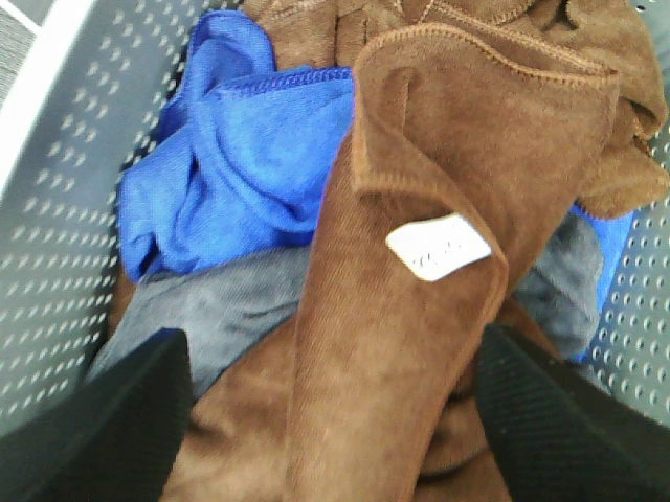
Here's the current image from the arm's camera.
can u tell if the blue cloth at [240, 166] is left or right of gripper
Use a full sentence. Relative to the gripper, the blue cloth at [240, 166] is on the left.
how far the brown towel at [439, 146] from gripper fingers
Use a full sentence. From the end effector fingertips to the brown towel at [439, 146] it is 13.9 centimetres.
Using the camera on the wrist, should the hand be nudged up or down to point right at the blue cloth at [240, 166]? Use a full sentence. In the camera picture, the vertical way to aim at the blue cloth at [240, 166] is up.
how far till the fingertips are even with the blue cloth at [240, 166]
Use a full sentence. Ignoring sideways offset, the blue cloth at [240, 166] is ahead of the fingertips along the gripper's axis by 13.2 centimetres.
